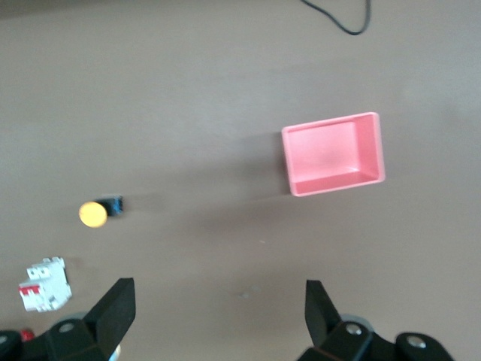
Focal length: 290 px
> How far is the yellow button from where the fingertips are? (Unit: m) No need to be exact. Leave out the unit.
0.35
